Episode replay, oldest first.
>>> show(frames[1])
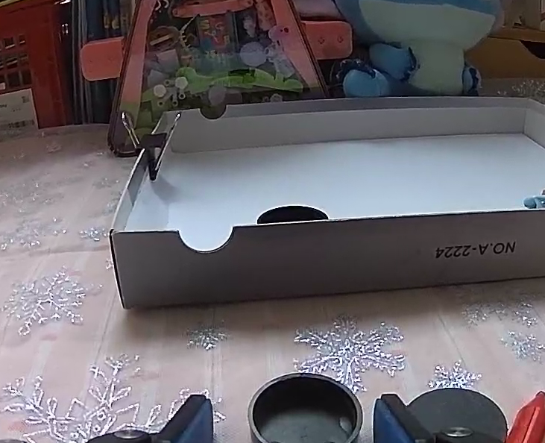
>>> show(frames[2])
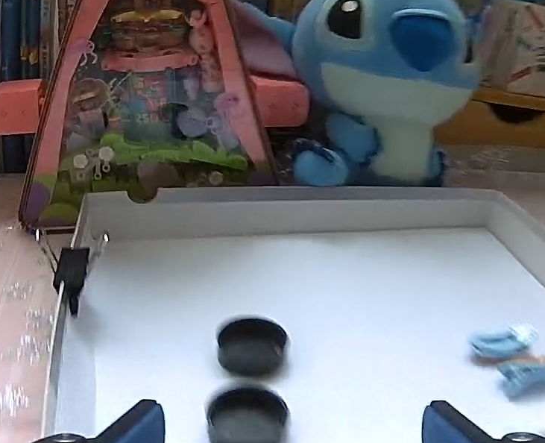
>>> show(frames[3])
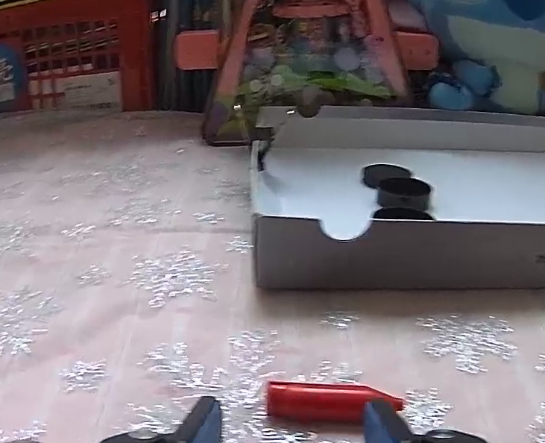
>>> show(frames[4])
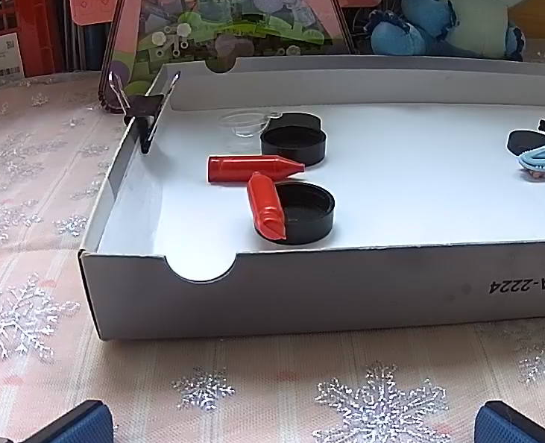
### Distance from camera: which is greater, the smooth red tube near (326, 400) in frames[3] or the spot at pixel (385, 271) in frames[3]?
The spot at pixel (385, 271) in frames[3].

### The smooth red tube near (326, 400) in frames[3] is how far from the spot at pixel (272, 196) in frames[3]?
176 mm.

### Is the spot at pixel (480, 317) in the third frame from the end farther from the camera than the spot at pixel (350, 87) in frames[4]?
No.

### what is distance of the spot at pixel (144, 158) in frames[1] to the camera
313 mm.

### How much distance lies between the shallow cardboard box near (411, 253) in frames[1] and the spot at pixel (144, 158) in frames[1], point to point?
167 mm.

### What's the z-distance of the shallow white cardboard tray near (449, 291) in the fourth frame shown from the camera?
171 mm.

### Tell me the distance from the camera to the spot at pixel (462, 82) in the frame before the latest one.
462 mm.

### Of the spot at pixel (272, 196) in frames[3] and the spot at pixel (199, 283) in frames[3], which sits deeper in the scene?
The spot at pixel (272, 196) in frames[3].

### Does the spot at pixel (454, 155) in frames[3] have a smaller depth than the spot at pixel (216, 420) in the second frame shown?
No.

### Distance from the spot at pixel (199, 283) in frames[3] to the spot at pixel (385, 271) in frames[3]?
83 mm.

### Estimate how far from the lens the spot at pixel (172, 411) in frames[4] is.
155 mm.

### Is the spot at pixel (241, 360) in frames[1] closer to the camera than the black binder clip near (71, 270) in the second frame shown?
Yes.

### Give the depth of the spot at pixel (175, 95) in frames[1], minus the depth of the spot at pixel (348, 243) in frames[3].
205 mm.

